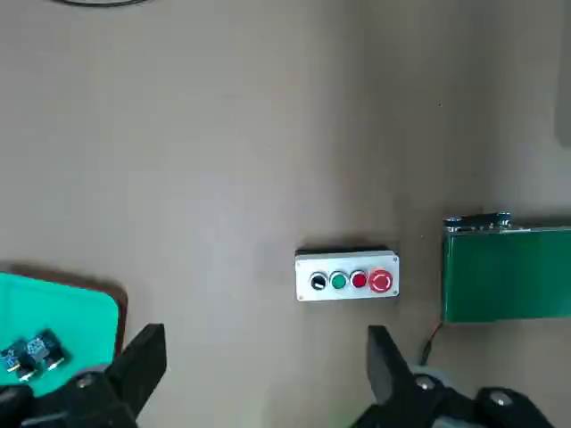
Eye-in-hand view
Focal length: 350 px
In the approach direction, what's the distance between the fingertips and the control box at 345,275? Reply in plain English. The forward distance from the fingertips along the gripper's axis to the control box at 345,275 is 0.401 metres.
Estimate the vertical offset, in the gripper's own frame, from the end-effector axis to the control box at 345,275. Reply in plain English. For the arm to point straight at the control box at 345,275, its up/down shift in the end effector's frame is 0.093 metres down.
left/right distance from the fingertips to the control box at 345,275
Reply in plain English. The left/right gap between the gripper fingers and the control box at 345,275 measures 0.097 metres to the right.
